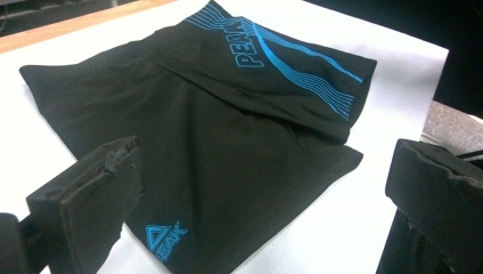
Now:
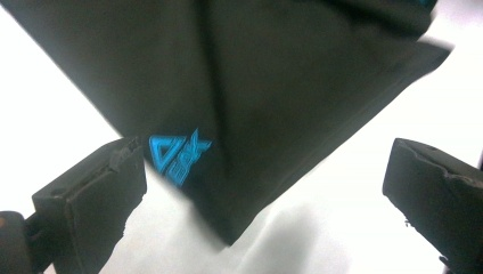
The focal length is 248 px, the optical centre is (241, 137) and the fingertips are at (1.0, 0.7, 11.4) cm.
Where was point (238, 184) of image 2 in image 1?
[205, 260]
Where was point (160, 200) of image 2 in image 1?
[146, 270]
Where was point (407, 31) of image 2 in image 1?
[332, 140]
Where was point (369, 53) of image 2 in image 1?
[307, 156]
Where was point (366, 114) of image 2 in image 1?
[301, 205]
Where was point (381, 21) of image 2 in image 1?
[314, 134]
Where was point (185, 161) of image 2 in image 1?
[169, 243]
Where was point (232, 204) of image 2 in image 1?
out of view
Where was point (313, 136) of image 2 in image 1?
[262, 223]
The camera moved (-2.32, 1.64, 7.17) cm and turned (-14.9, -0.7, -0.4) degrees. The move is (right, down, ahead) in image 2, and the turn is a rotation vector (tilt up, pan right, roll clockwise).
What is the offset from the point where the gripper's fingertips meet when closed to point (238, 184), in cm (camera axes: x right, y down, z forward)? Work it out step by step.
Match in image 1: (205, 260)
Lens distortion: small
Corrected for the turn = (205, 260) rotated by (14.9, 0.7, 0.4) degrees = (210, 187)
Parallax in x = 210 − 238 = -28 px
Pixels from centre = 210 − 241 = -31 px
Depth = (focal length × move right − pixels from centre × move ahead) ÷ parallax = (248 × (-2.32) − (-31) × 7.17) ÷ (-28) = (-575.36 − (-222.27)) ÷ (-28) = -353.09 ÷ (-28) = 12.6 cm
Right of the camera = (x − centre x) × depth ÷ focal length = (238 − 241) × 12.6 ÷ 248 = -0.2 cm
Down from the camera = (y − centre y) × depth ÷ focal length = (184 − 137) × 12.6 ÷ 248 = 2.4 cm
Offset = (right, down, depth) − fingertips = (-0.2, 2.4, 12.6) − (1.0, 0.7, 11.4) = (-1.2, 1.7, 1.2) cm
If I closed now, would that point be between the fingertips? no
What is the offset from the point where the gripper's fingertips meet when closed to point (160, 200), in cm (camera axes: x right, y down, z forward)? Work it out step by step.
Match in image 1: (146, 270)
Lens distortion: small
Corrected for the turn = (146, 270) rotated by (14.9, 0.7, 0.4) degrees = (158, 195)
Parallax in y = 195 − 200 = -5 px, too small to triangulate
Depth ≈ 12.4 cm
Right of the camera = (x − centre x) × depth ÷ focal length = (160 − 241) × 12.4 ÷ 248 = -4.0 cm
Down from the camera = (y − centre y) × depth ÷ focal length = (200 − 137) × 12.4 ÷ 248 = 3.2 cm
Offset = (right, down, depth) − fingertips = (-4.0, 3.2, 12.4) − (1.0, 0.7, 11.4) = (-5.0, 2.5, 1.0) cm
If I closed now, would that point be between the fingertips? no
